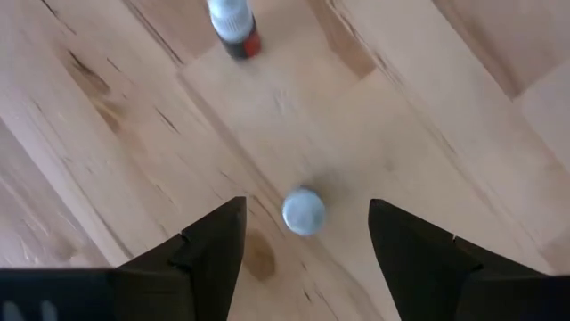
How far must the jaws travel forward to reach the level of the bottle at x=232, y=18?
1.3 inches
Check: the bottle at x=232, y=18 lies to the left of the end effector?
yes
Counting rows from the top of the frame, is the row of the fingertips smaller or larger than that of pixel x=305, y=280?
smaller
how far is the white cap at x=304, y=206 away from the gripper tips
0.2 inches
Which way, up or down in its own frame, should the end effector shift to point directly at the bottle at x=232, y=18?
up
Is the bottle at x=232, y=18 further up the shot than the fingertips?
yes
